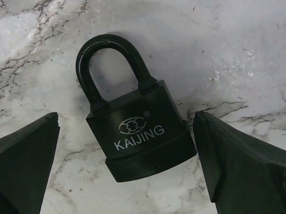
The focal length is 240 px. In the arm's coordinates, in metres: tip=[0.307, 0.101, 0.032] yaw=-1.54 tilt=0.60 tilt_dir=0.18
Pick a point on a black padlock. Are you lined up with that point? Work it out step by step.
Black padlock: at (141, 135)
Spot straight below the gripper: (127, 119)
Error right in the image ≈ 0.009 m
Error up in the image ≈ -0.007 m
Image right, in the arm's axes = (cos(yaw), sin(yaw)) = (cos(-1.54), sin(-1.54)) = (0.031, -1.000)
Image up, in the arm's axes = (-sin(yaw), cos(yaw)) = (1.000, 0.031)
Move = error right · image right + error up · image up = 0.009 · (0.031, -1.000) + (-0.007) · (1.000, 0.031) = (-0.007, -0.009) m
Target = tip + move = (0.307, 0.101) + (-0.007, -0.009) = (0.300, 0.092) m
Length of the move = √((-0.007)² + (-0.009)²) = 0.011 m
Lined up (within 0.02 m)? 0.011 < 0.02, so yes
